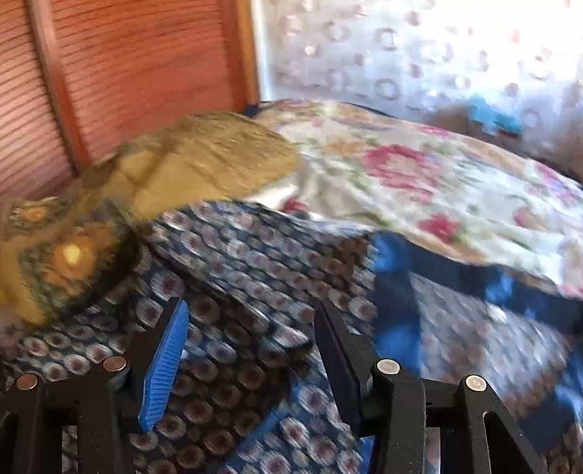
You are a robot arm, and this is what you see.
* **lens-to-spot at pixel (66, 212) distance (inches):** 9.4
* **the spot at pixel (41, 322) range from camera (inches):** 6.0
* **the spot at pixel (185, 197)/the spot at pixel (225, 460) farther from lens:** spot at pixel (185, 197)
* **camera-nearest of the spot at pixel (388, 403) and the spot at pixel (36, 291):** spot at pixel (388, 403)
